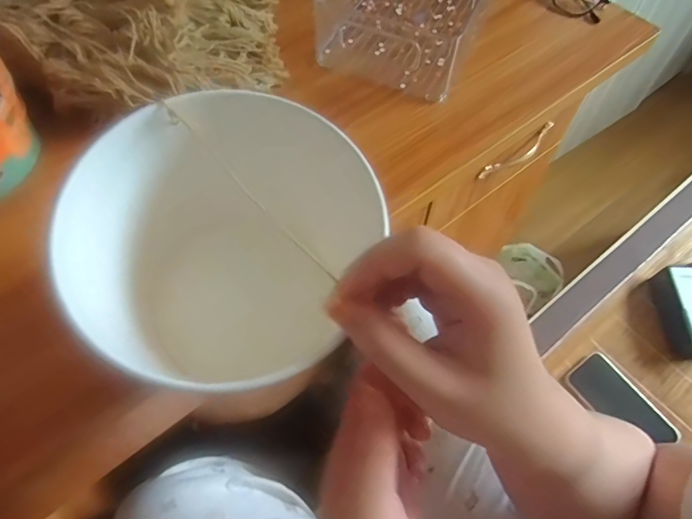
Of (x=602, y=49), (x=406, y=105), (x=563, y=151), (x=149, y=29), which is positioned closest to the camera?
(x=149, y=29)

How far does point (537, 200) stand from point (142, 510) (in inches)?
64.89

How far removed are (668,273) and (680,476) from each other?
0.506 meters

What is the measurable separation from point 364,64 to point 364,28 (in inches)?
2.72

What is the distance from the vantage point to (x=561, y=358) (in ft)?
2.304

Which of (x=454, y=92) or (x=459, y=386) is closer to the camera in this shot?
(x=459, y=386)

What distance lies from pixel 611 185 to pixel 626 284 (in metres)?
1.069

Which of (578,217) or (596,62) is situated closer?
(596,62)

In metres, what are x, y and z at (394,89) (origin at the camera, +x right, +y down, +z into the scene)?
(0.050, -0.175, 0.477)

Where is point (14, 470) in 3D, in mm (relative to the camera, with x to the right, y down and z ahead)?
(-234, 148, 343)

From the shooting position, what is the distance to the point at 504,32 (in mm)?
605

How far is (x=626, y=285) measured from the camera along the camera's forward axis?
0.740 metres

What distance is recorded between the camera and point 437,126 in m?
0.487

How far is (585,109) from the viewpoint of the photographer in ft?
4.852

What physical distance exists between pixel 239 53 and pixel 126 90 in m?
0.113

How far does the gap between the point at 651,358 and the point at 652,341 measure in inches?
1.04

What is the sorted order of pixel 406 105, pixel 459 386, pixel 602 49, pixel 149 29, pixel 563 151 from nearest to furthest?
pixel 459 386 < pixel 149 29 < pixel 406 105 < pixel 602 49 < pixel 563 151

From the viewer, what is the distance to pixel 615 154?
157.9cm

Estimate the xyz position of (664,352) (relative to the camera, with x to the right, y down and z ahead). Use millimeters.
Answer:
(473, 136, 707)

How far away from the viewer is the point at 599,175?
1.636 metres

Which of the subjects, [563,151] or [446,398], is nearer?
[446,398]

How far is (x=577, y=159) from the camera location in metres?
1.633

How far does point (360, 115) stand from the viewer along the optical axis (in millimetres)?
485
